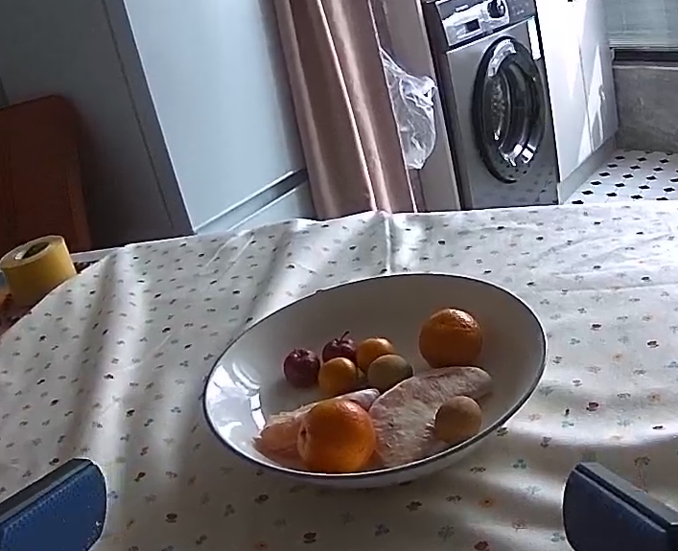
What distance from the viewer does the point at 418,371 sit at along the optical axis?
45.2 cm

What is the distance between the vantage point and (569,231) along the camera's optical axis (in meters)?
0.60

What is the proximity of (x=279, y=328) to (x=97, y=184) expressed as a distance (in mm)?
981

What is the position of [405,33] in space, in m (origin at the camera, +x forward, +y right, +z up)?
(1.736, 0.168, 0.614)

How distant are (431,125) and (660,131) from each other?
1459 mm

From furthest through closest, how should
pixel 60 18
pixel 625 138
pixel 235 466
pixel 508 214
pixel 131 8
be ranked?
pixel 625 138
pixel 60 18
pixel 131 8
pixel 508 214
pixel 235 466

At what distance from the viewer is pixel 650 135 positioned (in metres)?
2.72

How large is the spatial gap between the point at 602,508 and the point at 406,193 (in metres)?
1.51

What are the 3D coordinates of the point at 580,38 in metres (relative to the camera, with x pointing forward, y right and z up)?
(2.426, 0.886, 0.872)

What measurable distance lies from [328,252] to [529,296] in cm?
21.0

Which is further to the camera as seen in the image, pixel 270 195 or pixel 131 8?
pixel 270 195

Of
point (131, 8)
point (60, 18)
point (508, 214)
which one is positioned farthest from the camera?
point (60, 18)

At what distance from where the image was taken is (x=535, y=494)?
1.115 ft

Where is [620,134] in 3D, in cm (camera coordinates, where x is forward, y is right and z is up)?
(281.0, 118.4, 59.7)

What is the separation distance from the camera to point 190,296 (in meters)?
0.65

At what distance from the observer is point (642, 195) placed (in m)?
2.39

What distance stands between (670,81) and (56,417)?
2.71 m

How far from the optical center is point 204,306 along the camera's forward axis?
622 millimetres

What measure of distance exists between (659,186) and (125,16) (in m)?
2.01

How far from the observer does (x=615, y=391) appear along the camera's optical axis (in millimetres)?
397

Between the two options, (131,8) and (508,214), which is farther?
(131,8)

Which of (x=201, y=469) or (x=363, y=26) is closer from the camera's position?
(x=201, y=469)

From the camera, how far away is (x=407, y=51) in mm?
1756
